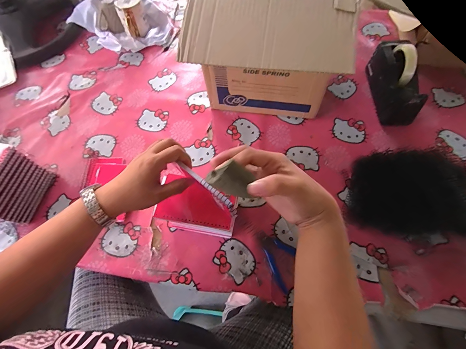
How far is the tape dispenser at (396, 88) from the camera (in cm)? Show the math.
Opposite edges: (385, 41), (406, 125)
True size ≈ 21.8 cm
Size in the image = √((406 − 385)² + (125 − 41)²) = 87 px
Focal length ≈ 240 px
Depth = focal length × true size / size in the image = 240 × 21.8 / 87 = 60.1 cm
